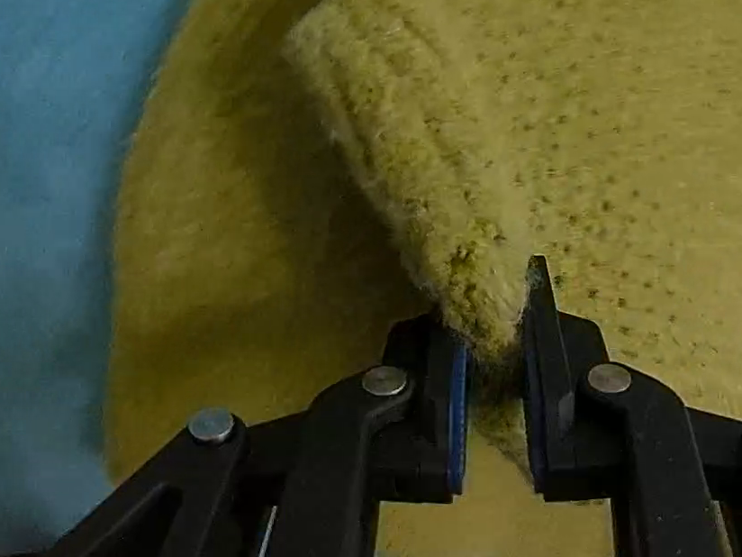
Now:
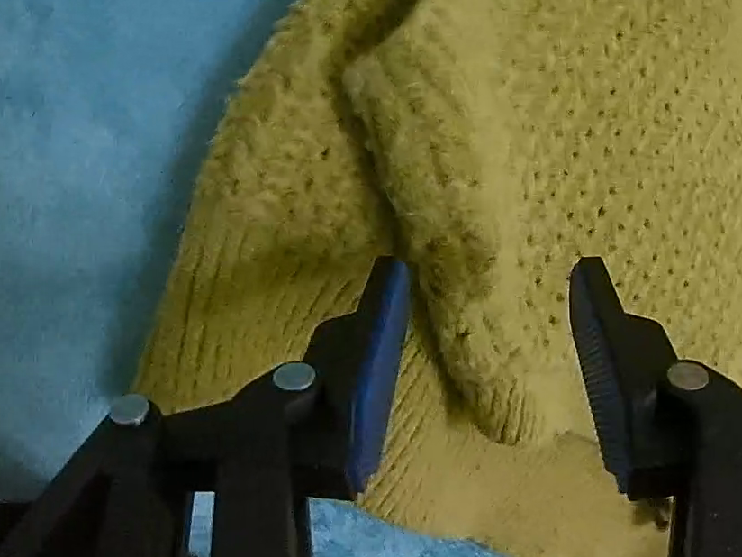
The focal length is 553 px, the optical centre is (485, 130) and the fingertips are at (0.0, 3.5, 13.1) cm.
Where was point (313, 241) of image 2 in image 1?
[231, 288]
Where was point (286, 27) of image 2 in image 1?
[161, 77]
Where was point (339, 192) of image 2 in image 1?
[245, 234]
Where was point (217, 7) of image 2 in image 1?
[102, 71]
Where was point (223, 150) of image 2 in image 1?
[130, 208]
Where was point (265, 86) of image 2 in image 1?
[154, 139]
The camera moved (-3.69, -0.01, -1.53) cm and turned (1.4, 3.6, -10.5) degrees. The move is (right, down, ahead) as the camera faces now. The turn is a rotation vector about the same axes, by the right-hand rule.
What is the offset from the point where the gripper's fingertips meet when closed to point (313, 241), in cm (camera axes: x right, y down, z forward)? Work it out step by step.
Match in image 1: (231, 288)
Lens distortion: too large to triangulate
Depth by eye: about 14.1 cm
Right of the camera: about -4.6 cm
Down from the camera: about 3.0 cm
Offset = (right, down, depth) - fingertips = (-4.6, 3.0, 14.1) - (0.0, 3.5, 13.1) = (-4.6, -0.5, 1.0) cm
Would closing now pinch that exact spot? maybe
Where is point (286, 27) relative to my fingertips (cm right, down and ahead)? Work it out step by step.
Match in image 1: (161, 77)
Lens distortion: too large to triangulate
Depth by eye: about 13.9 cm
Right of the camera: about -5.3 cm
Down from the camera: about -2.7 cm
Offset = (right, down, depth) - fingertips = (-5.3, -2.7, 13.9) - (0.0, 3.5, 13.1) = (-5.3, -6.2, 0.8) cm
Would closing now pinch that exact spot? no
